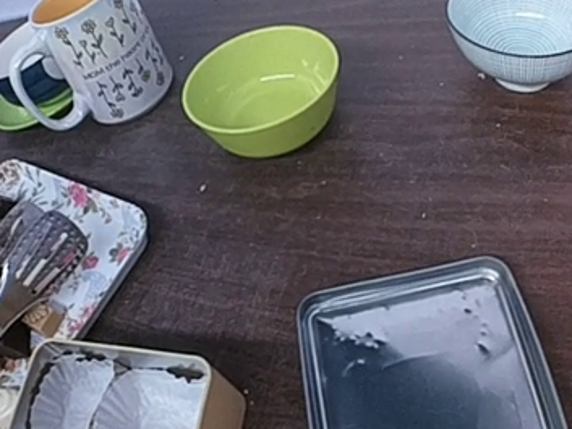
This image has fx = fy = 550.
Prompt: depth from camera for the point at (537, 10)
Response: About 14.3 in

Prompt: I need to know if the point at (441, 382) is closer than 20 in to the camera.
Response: Yes

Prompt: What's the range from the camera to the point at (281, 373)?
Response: About 11.6 in

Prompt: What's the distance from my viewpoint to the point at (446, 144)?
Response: About 14.2 in

